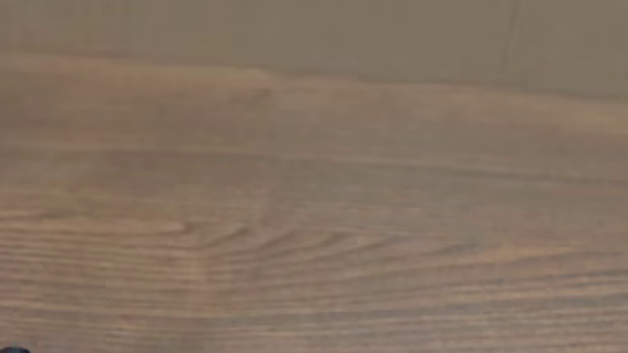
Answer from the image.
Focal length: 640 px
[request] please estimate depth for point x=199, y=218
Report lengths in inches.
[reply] 16.2 in from the camera.
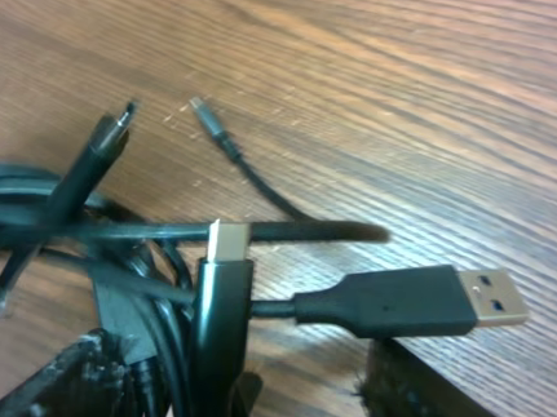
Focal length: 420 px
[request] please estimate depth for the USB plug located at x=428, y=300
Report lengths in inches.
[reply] 3.6 in from the camera.
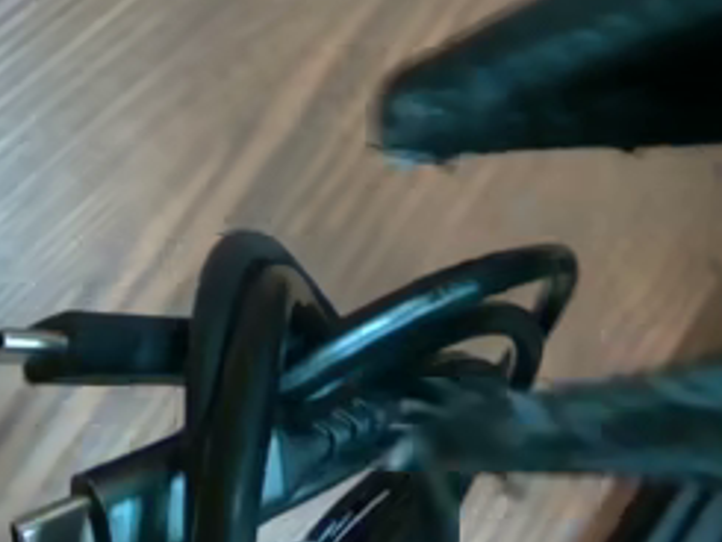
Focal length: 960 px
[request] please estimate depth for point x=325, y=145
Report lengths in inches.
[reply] 12.9 in from the camera.
